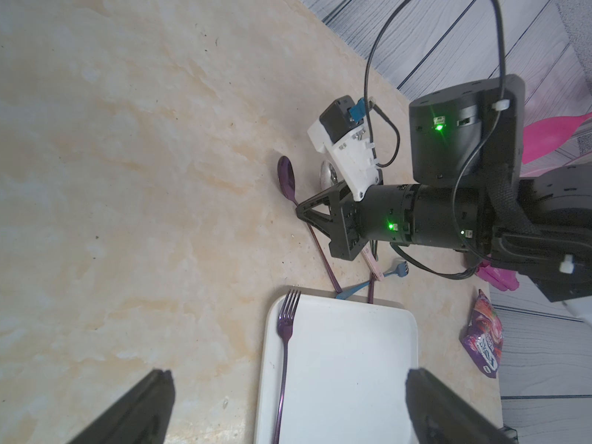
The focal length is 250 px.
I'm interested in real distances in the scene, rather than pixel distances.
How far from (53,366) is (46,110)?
20.4 cm

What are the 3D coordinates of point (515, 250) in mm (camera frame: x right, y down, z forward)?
(147, 18, 180)

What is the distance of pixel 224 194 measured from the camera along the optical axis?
294 mm

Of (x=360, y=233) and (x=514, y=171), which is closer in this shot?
(x=514, y=171)

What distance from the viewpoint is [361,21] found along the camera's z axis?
51.3 cm

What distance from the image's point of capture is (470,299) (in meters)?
0.635

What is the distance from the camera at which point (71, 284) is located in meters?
0.194

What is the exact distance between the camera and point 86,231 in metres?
0.207

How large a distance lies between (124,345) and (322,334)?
0.229 meters

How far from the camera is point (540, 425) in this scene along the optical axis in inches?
23.36

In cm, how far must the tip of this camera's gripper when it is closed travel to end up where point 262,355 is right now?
21.1

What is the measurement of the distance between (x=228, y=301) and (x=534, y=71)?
2.663 feet

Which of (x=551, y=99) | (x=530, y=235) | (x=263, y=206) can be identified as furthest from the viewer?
(x=551, y=99)

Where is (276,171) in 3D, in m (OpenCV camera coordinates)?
(-0.029, -0.066, 0.348)

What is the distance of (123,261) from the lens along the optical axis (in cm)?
22.0

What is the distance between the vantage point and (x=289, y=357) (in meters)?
0.299

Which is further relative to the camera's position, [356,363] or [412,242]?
[356,363]

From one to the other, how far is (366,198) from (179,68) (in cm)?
25.9

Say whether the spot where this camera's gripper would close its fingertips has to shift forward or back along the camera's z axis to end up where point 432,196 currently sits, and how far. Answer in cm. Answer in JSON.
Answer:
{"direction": "forward", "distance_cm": 12.6}

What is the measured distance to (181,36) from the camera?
11.78 inches

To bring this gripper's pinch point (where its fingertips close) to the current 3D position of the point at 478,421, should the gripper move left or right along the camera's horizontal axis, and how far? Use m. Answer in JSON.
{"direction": "right", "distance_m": 0.052}

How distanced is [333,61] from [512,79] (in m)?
0.372

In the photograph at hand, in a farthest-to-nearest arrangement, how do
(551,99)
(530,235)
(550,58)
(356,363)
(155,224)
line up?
(551,99) > (550,58) > (356,363) > (155,224) > (530,235)

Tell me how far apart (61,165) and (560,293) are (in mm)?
400

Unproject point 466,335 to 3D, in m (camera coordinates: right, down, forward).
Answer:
(0.371, 0.235, 0.573)

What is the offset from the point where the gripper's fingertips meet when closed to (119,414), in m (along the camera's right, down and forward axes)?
(-0.043, -0.001, -0.029)
